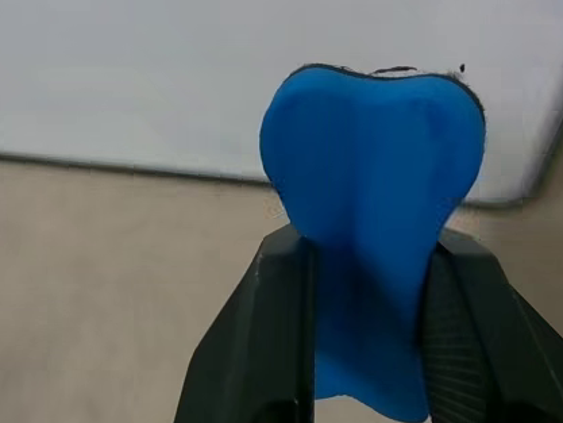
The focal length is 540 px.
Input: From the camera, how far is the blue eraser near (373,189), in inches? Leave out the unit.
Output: 3.1
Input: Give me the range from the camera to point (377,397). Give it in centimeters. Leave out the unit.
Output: 9.2
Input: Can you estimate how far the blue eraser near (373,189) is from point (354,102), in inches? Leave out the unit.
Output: 0.5
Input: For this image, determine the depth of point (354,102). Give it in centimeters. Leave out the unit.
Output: 7.5
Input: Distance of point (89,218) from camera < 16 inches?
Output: yes
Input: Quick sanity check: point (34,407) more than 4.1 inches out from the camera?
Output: yes
